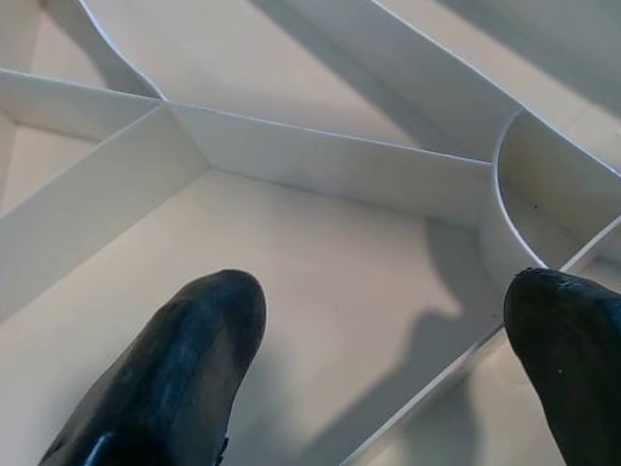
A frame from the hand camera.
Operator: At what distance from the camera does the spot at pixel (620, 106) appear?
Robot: It's 16.3 centimetres away.
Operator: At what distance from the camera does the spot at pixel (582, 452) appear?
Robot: It's 7.1 centimetres away.
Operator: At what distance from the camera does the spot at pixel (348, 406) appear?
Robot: It's 12.8 centimetres away.
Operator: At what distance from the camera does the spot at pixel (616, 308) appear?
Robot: It's 6.8 centimetres away.
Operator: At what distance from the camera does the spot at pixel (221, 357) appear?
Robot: It's 7.8 centimetres away.
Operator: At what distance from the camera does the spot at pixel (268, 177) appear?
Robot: It's 17.9 centimetres away.
